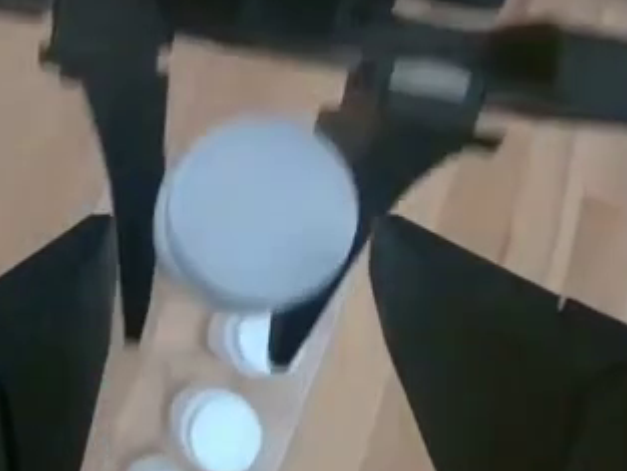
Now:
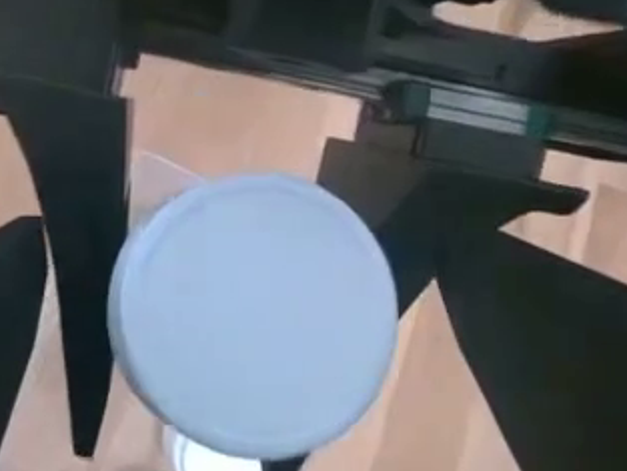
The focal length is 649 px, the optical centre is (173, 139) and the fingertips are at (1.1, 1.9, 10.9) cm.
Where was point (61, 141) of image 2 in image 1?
[119, 105]
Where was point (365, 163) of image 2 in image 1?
[347, 120]
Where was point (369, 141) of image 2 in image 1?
[350, 102]
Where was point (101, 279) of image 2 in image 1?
[148, 206]
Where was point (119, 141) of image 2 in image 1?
[161, 106]
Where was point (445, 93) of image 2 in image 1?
[406, 64]
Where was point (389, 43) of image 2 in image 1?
[362, 29]
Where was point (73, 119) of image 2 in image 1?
[128, 86]
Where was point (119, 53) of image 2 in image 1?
[159, 38]
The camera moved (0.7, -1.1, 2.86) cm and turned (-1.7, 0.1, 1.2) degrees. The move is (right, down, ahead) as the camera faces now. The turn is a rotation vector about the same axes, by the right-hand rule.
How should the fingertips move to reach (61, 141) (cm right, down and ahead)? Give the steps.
Same point in image 1: (119, 105)
Lens distortion: small
Without the rotation = (119, 105) rotated by (1.7, -0.1, -1.2) degrees = (117, 87)
Parallax in x = 117 - 61 = 56 px
Pixels from centre = 117 - 173 = -56 px
Depth = (focal length * move right - pixels from centre * move ahead) / parallax = (649 * 0.7 - (-56) * 2.86) / 56 = (454.3 - (-160.16)) / 56 = 614.46 / 56 = 11.0 cm
Right of the camera = (x - centre x) * depth / focal length = (61 - 173) * 11.0 / 649 = -1.9 cm
Down from the camera = (y - centre y) * depth / focal length = (141 - 139) * 11.0 / 649 = 0.0 cm
From the fingertips = (right, down, depth) - fingertips = (-1.9, 0.0, 11.0) - (1.1, 1.9, 10.9) = (-3.0, -1.9, 0.1) cm
Would the fingertips close on that exact spot? maybe
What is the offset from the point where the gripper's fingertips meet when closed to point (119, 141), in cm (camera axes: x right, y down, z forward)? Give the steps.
Same point in image 1: (161, 106)
Lens distortion: small
Without the rotation = (161, 106) rotated by (1.7, -0.1, -1.2) degrees = (159, 87)
Parallax in y = 87 - 141 = -54 px
Pixels from centre = 87 - 139 = -52 px
Depth = (focal length * move down - pixels from centre * move ahead) / parallax = (649 * (-1.1) - (-52) * 2.86) / (-54) = (-713.9 - (-148.72)) / (-54) = -565.18 / (-54) = 10.5 cm
Right of the camera = (x - centre x) * depth / focal length = (119 - 173) * 10.5 / 649 = -0.9 cm
Down from the camera = (y - centre y) * depth / focal length = (141 - 139) * 10.5 / 649 = 0.0 cm
From the fingertips = (right, down, depth) - fingertips = (-0.9, 0.0, 10.5) - (1.1, 1.9, 10.9) = (-2.0, -1.9, -0.4) cm
Would the fingertips close on that exact spot? no
